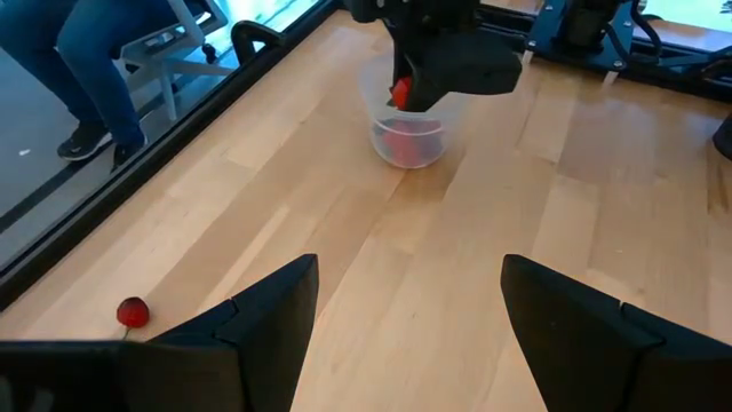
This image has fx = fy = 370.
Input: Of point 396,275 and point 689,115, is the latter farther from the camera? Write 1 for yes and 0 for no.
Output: 1
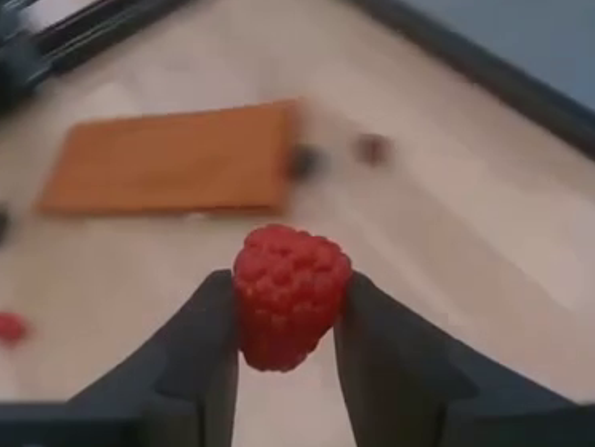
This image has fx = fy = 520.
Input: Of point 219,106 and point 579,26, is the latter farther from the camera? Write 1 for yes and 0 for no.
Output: 1
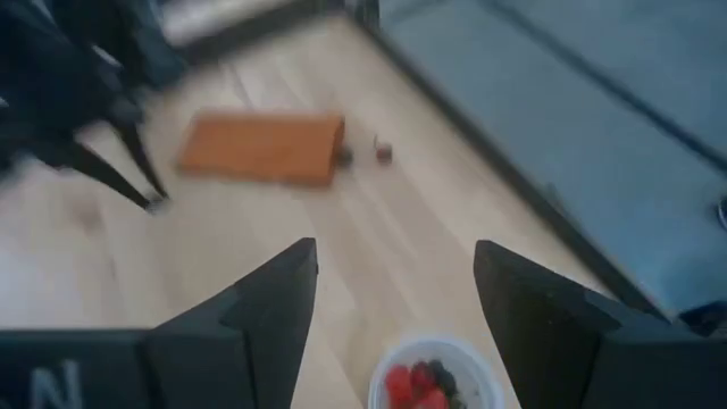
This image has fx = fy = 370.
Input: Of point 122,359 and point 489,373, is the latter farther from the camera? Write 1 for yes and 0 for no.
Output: 1
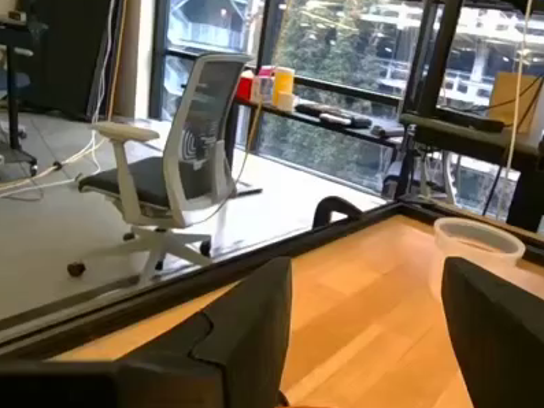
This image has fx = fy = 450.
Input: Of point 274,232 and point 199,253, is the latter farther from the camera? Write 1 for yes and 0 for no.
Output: 0
